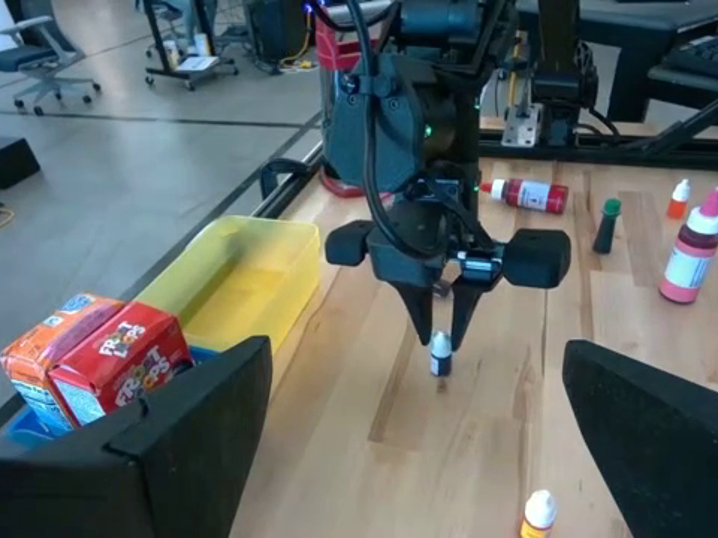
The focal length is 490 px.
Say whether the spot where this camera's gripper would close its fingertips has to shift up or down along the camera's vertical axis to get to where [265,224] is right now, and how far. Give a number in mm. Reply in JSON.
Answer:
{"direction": "up", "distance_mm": 65}

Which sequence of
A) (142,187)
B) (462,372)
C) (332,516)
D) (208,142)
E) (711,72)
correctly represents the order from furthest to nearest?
1. (208,142)
2. (142,187)
3. (711,72)
4. (462,372)
5. (332,516)

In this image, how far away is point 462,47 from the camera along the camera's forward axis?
0.27 meters

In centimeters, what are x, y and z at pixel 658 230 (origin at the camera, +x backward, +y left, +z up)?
(-48.4, -30.8, 3.9)

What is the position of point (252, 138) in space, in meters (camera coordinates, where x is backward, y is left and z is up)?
(-2.615, 0.570, 0.699)

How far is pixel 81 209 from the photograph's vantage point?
2.22 m

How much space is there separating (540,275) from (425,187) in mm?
90

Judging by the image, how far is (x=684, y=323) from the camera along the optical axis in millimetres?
396

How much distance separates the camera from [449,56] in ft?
0.90

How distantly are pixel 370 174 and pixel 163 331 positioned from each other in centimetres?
18.1

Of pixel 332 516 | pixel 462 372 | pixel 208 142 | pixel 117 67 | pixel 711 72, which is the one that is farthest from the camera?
pixel 117 67

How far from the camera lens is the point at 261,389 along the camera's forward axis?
10.0cm

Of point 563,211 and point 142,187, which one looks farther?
point 142,187

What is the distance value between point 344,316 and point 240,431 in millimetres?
358

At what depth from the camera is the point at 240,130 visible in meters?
2.69

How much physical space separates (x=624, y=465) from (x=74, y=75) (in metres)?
4.43

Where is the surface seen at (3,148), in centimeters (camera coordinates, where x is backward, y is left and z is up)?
(-245.8, 177.2, 60.1)

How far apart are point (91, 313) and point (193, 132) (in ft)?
8.61

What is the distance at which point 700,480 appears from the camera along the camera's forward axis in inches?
2.62

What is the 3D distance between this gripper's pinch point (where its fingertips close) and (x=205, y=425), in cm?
5.0

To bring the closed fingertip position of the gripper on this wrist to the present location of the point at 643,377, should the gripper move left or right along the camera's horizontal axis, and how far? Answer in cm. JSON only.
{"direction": "right", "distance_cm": 3.6}

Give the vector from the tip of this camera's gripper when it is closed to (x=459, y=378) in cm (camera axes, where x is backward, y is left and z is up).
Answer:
(-27.4, -6.7, -6.7)

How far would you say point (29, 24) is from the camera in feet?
10.09

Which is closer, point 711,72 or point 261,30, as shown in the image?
point 711,72

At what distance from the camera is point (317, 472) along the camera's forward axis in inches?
13.32

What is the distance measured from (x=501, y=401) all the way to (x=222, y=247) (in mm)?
317

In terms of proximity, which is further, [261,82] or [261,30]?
[261,82]
